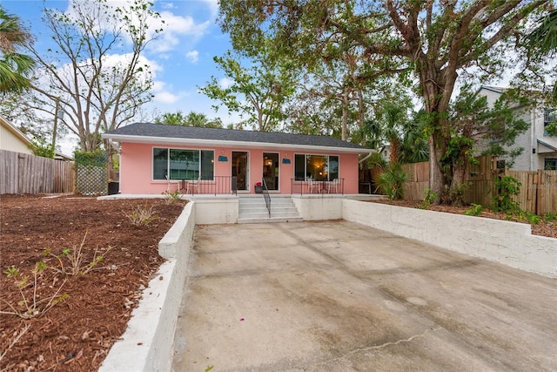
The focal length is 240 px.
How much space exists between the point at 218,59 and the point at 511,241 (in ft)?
63.5

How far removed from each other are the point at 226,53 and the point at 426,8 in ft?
47.3

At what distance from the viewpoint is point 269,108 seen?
1977 cm

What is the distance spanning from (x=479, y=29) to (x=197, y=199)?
881cm

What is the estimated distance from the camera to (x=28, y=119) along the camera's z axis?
17250 mm

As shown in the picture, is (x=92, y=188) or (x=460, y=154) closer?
(x=460, y=154)

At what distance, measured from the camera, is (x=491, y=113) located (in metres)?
10.7

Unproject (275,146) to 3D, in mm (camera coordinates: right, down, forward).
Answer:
(-132, -1692, 10508)

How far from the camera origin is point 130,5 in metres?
14.5

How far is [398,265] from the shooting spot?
4.29 metres

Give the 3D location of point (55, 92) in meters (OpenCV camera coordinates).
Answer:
(-14.19, -5.92, 15.46)

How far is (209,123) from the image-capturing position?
21.5 meters

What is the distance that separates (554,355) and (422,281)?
1.51 metres

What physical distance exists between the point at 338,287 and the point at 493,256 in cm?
340

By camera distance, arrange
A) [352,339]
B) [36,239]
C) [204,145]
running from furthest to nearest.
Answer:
[204,145] → [36,239] → [352,339]

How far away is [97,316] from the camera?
4.83 feet

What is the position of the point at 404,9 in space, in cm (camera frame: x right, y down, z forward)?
(312, -438, 604)

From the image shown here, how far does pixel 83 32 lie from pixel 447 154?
64.7 feet

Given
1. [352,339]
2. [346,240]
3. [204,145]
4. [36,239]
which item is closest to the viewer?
[352,339]

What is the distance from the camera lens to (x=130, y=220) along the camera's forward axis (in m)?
4.03

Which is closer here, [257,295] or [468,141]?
[257,295]

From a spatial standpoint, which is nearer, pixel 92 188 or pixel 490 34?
pixel 490 34

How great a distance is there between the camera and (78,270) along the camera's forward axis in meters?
1.93
